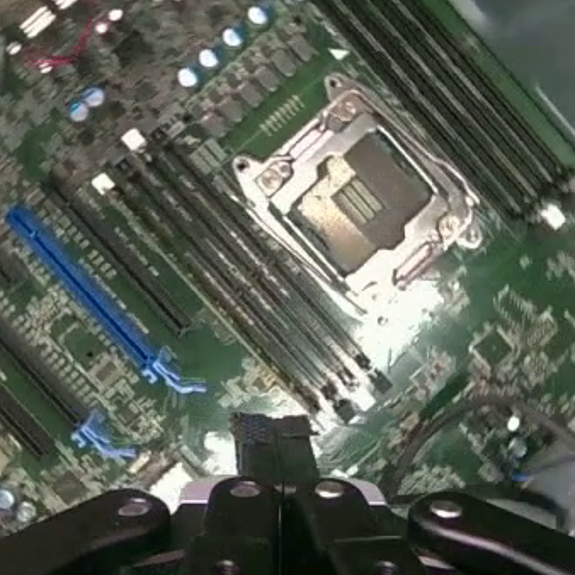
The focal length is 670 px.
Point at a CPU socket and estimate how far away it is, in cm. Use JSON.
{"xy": [356, 194], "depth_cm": 30.2}
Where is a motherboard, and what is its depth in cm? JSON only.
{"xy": [247, 182], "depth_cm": 29.9}
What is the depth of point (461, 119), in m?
0.303
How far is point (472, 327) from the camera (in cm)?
30.7
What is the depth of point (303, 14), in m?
0.302
